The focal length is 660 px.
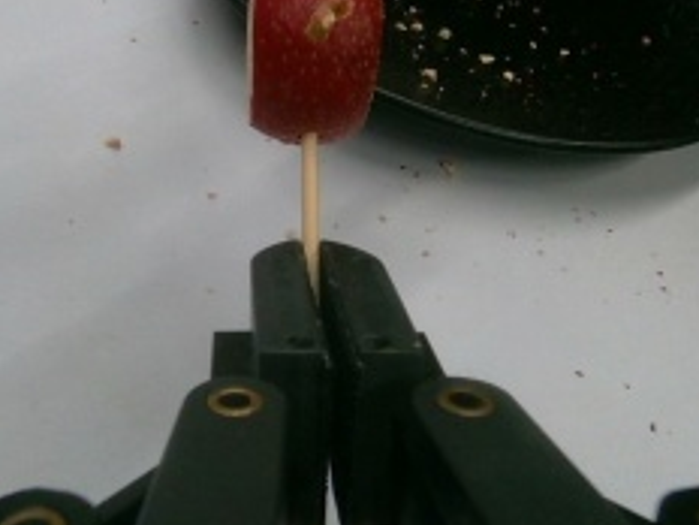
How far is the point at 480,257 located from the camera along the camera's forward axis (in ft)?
0.601

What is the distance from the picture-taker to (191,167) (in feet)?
0.581

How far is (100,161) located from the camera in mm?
170

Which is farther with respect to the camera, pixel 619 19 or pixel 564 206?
pixel 619 19

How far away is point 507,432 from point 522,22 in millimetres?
206

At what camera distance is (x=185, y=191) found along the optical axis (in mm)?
171

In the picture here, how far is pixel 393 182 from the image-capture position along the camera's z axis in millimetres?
192

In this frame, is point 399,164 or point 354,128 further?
point 399,164

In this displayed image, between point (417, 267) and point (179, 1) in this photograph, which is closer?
point (417, 267)

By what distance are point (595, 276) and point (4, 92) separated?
0.572 feet

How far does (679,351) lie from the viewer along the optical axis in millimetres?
181

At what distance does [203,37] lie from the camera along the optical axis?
0.212 meters

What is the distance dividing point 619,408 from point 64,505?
14.0 centimetres

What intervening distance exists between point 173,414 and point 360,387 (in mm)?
72

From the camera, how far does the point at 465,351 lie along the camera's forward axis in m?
0.164

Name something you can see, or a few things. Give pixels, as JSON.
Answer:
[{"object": "thin wooden skewer", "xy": [305, 200]}]

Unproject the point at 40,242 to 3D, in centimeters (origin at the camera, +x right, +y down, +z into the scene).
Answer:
(-7.6, -0.5, 15.1)

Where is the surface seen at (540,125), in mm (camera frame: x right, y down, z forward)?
(52, -38, 191)
